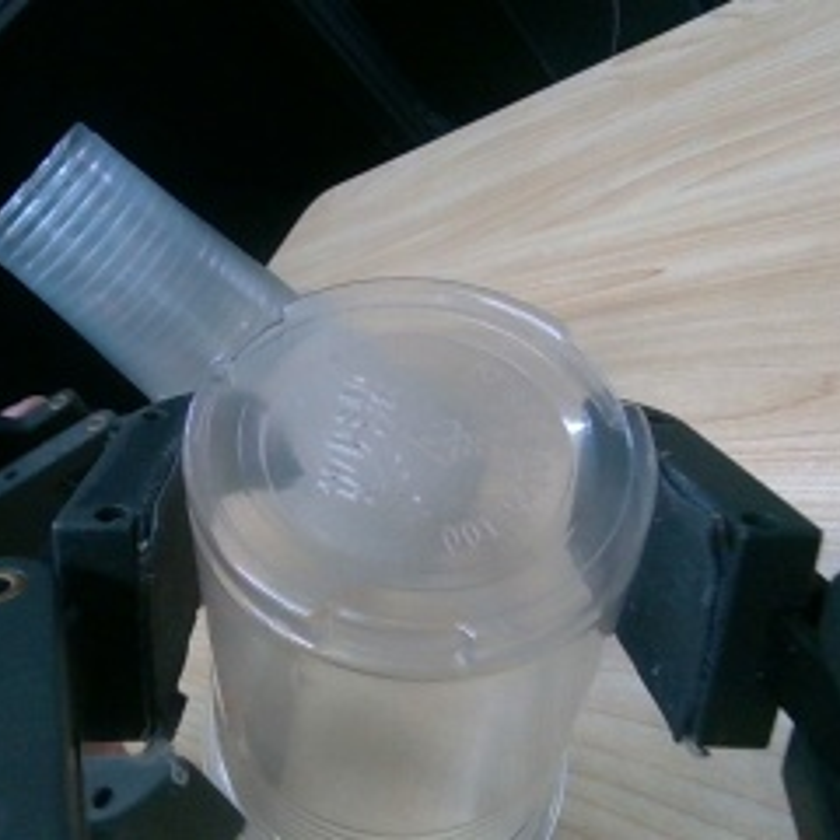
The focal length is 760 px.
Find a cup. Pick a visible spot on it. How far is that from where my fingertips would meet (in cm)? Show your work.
Where the fingertips would meet: at (380, 477), depth: about 11.2 cm
Cup: at (421, 467), depth: about 8.8 cm
Ahead = object depth - fingertip depth = 8.8 - 11.2 = -2.4 cm
Right of the fingertips: about 0.3 cm
Down from the fingertips: about -0.3 cm
Straight-line distance = sqrt(ahead^2 + right^2 + down^2) = sqrt((-2.4)^2 + 0.3^2 + (-0.3)^2) = 2.4 cm
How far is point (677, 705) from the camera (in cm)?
8.2
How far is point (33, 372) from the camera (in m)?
1.282
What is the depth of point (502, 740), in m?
0.086
